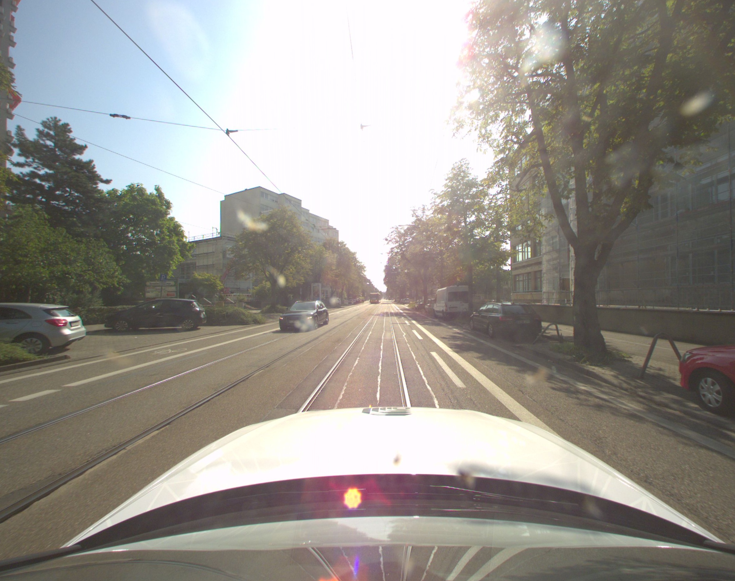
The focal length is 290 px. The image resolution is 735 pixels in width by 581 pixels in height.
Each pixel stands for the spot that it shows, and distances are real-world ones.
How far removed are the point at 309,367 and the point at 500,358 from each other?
15.5 ft

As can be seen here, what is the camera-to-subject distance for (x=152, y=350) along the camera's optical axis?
9.51 metres

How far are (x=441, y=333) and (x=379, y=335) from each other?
9.48 feet

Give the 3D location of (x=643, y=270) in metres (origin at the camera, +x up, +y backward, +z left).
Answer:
(1.44, -20.10, -19.76)

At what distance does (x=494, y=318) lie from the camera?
11226 millimetres

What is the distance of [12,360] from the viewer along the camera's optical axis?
7.03 m

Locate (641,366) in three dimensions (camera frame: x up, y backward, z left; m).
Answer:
(-1.60, -5.97, -5.88)

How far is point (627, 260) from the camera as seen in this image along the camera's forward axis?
19.6 meters

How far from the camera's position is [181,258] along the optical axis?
31875 mm

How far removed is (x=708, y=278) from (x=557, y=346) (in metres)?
14.1

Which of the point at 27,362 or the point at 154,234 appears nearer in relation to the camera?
the point at 27,362

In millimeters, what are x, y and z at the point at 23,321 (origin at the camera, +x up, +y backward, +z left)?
(-853, -8492, 9347)

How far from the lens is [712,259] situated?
1415 cm

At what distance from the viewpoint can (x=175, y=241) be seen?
1249 inches

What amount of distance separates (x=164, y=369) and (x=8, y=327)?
536 cm

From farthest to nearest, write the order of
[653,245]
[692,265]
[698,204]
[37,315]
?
1. [653,245]
2. [692,265]
3. [698,204]
4. [37,315]

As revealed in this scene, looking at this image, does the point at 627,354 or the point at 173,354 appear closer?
the point at 627,354

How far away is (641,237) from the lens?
18.3m

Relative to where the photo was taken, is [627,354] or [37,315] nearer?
[627,354]

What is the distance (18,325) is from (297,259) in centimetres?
2486

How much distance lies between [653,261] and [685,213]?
4786 millimetres

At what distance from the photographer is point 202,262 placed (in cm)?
5260

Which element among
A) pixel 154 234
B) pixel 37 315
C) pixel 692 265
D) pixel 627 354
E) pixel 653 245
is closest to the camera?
pixel 627 354
